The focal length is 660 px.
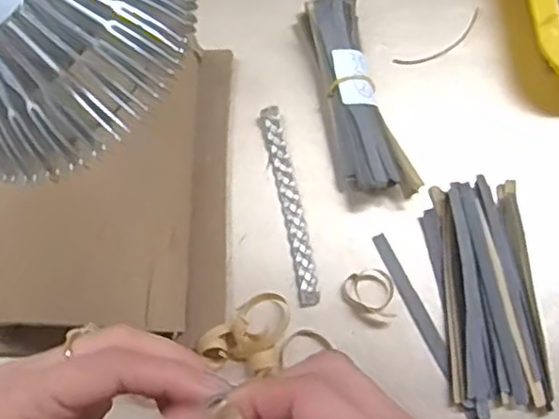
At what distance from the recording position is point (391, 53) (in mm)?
478

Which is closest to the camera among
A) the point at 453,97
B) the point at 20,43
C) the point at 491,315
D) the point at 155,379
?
the point at 20,43

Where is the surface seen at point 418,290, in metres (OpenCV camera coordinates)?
(0.092, 0.054, 0.439)

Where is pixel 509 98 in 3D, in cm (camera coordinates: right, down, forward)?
(16.6, -8.0, 47.5)

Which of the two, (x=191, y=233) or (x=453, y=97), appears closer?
(x=191, y=233)

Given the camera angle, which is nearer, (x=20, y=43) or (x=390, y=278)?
(x=20, y=43)

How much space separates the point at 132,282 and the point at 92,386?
13.4 cm

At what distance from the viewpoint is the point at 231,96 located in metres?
0.464

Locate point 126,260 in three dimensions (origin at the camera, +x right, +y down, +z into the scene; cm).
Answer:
(-8.2, 2.7, 35.2)

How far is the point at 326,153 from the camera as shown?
0.459 metres

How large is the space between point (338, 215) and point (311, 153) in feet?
0.158

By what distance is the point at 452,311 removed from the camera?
1.400 ft

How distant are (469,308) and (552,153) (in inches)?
5.27

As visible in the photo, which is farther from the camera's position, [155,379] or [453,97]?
[453,97]

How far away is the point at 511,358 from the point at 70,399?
294 mm

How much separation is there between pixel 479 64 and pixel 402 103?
65 millimetres

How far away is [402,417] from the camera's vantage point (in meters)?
0.220

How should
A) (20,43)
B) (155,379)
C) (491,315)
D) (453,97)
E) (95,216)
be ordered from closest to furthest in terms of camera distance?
(20,43)
(155,379)
(95,216)
(491,315)
(453,97)

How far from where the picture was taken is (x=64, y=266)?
1.113 ft

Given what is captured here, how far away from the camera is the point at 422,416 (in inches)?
16.36

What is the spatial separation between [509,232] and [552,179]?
0.057 m

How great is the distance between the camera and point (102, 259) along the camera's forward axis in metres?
0.344

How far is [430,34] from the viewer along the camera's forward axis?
0.483 metres
